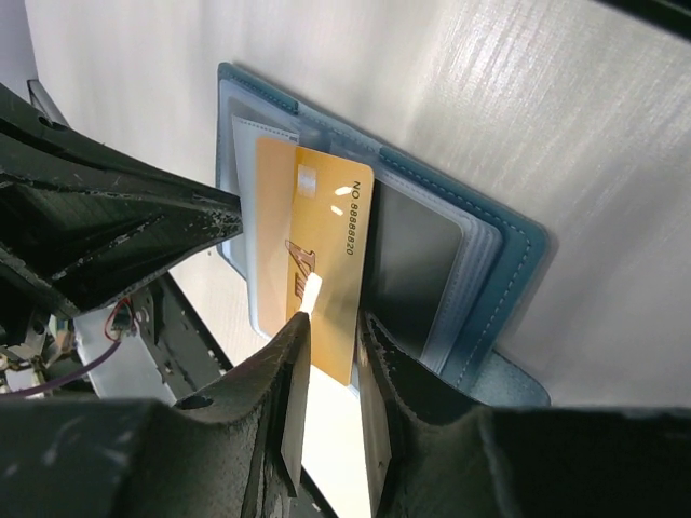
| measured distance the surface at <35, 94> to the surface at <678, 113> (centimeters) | 67 |
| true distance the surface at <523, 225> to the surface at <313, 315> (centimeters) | 9 |
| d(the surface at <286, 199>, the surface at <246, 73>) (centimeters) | 6 |
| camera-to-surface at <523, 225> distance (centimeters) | 11 |
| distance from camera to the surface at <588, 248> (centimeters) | 10 |
